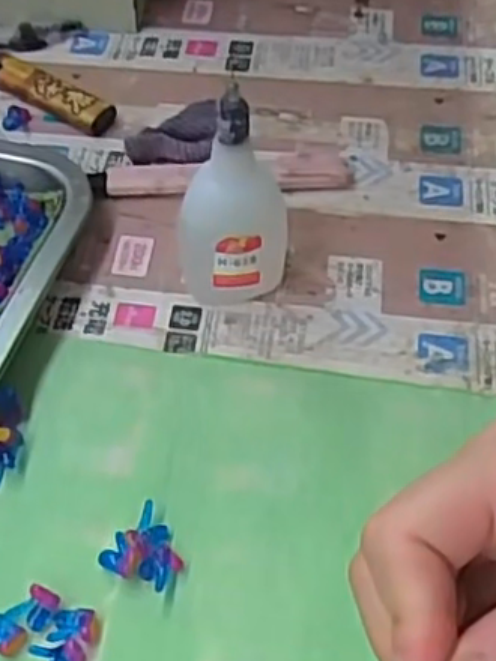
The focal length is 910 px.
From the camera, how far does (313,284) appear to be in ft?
1.307

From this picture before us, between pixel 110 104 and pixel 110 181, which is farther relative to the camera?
pixel 110 104

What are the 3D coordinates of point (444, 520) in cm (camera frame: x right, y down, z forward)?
(4.1, 4.0, 19.8)

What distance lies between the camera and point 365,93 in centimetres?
48.0

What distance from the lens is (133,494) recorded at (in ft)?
1.081

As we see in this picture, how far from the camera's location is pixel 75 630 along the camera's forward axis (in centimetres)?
29.3

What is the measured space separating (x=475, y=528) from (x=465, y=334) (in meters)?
0.193

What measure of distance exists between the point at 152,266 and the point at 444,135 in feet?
0.539

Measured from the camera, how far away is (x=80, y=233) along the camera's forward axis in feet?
1.347

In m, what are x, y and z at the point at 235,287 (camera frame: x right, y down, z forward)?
(-0.006, -0.018, 0.386)

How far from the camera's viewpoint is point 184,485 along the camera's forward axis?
335 millimetres

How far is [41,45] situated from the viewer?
50.4 cm

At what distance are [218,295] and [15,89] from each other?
178 millimetres

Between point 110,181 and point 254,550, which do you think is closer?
point 254,550

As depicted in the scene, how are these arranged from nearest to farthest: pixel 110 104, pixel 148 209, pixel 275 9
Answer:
pixel 148 209 → pixel 110 104 → pixel 275 9

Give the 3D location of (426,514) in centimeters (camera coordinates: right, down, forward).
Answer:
(3.8, 3.9, 19.8)

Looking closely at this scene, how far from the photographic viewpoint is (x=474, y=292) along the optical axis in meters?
0.398

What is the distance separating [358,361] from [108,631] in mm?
146

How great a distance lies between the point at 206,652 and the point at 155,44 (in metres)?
0.342

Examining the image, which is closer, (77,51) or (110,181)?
(110,181)

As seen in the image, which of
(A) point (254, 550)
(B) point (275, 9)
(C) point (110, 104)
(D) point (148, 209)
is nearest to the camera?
(A) point (254, 550)

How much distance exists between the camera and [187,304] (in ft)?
1.287

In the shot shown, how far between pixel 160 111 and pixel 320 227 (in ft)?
0.376
